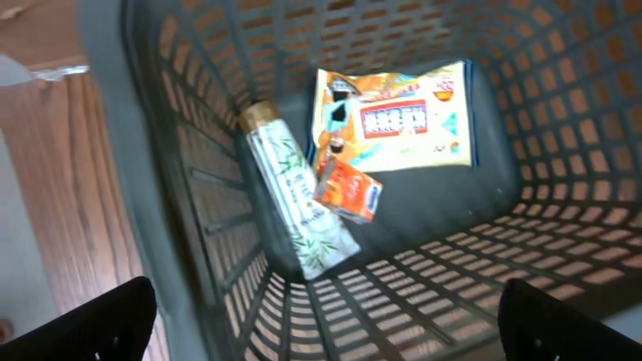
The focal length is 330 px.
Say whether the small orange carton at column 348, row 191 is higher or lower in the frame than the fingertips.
higher
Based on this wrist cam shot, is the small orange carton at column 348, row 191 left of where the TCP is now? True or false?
false
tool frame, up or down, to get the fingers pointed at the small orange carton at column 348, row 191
down
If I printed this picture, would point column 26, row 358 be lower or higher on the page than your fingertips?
lower
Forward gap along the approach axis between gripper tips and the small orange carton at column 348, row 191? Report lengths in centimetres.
around 26.1 centimetres
